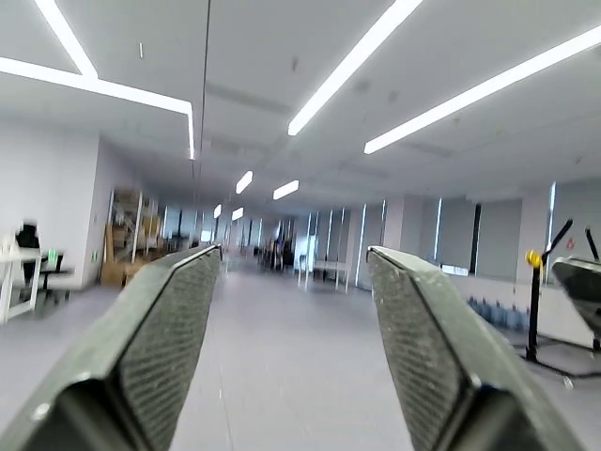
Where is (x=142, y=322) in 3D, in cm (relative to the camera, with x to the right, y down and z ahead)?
(-3.4, 1.8, 6.2)

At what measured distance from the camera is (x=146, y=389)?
2.53 inches

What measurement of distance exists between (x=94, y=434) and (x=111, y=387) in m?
0.010

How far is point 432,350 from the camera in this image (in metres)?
0.063

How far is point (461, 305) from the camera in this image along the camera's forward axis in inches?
2.55

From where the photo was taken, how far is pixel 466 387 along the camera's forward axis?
2.16 inches

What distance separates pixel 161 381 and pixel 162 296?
2.1 cm

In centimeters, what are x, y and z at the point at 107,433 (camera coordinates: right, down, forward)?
(-3.9, 4.0, 5.8)

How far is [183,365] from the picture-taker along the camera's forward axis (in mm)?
78

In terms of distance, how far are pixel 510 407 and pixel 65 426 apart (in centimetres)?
7.9

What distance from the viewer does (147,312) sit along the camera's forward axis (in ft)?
0.207

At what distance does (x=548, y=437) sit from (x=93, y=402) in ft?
0.265

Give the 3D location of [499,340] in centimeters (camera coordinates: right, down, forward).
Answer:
(4.3, 2.2, 6.1)

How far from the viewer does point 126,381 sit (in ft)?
0.190

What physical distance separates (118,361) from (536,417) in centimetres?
7.6

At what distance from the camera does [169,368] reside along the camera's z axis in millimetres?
71

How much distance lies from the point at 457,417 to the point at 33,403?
0.079 m

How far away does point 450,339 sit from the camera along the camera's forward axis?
0.059 metres
